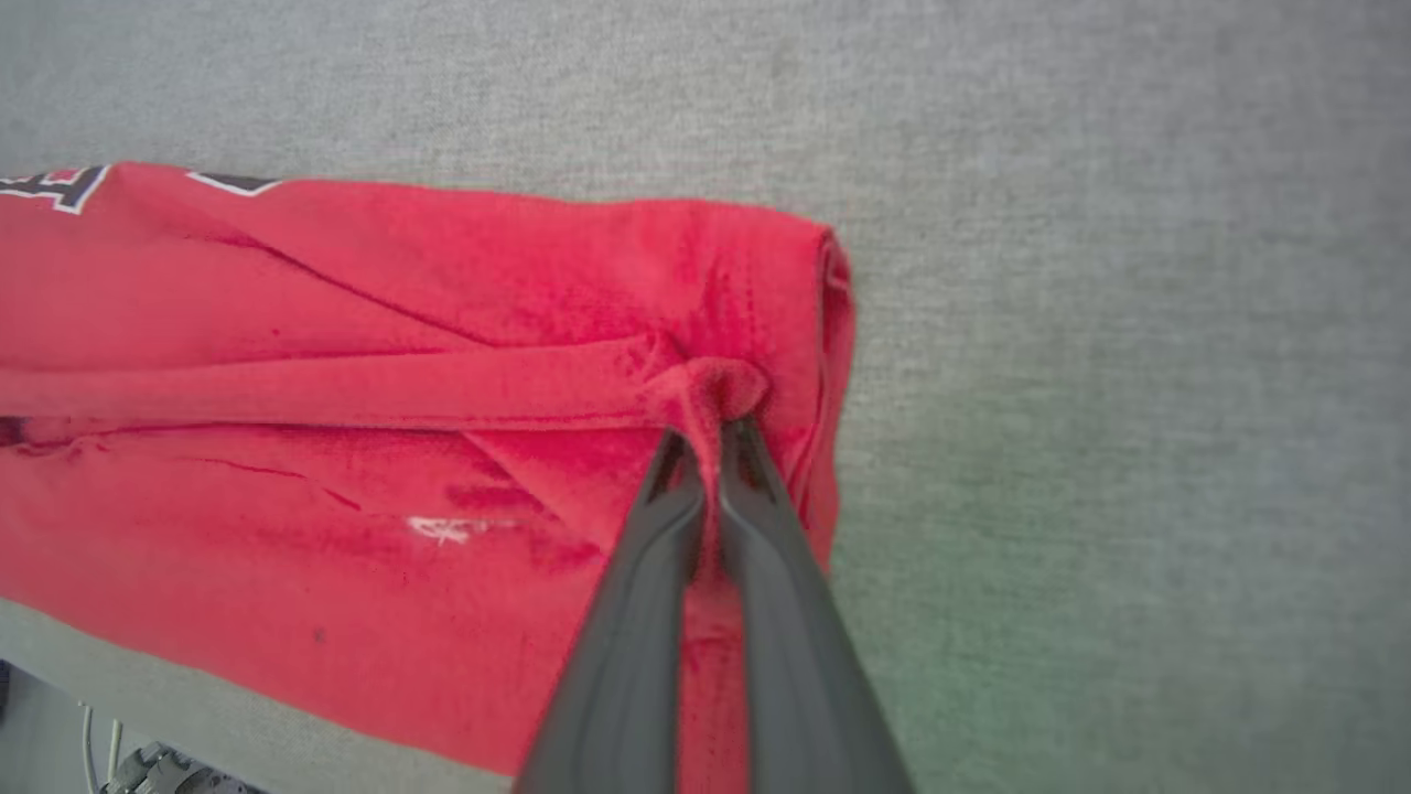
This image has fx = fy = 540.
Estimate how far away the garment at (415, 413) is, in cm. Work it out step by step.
Physical size ≈ 13.4 cm
Opposite edges: (394, 740), (431, 190)
Size in pixels = √((431 - 394)² + (740 - 190)²) = 551 px
Distance = focal length × physical size / size in pixels = 540 × 13.4 / 551 = 13.1 cm
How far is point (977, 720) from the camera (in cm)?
9.5
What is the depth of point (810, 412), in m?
0.103
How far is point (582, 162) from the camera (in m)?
0.123
